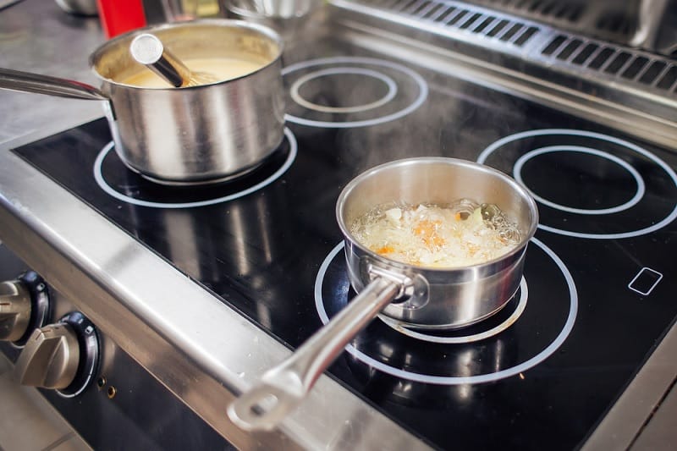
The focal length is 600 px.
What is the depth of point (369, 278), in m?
0.490
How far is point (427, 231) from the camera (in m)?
0.582
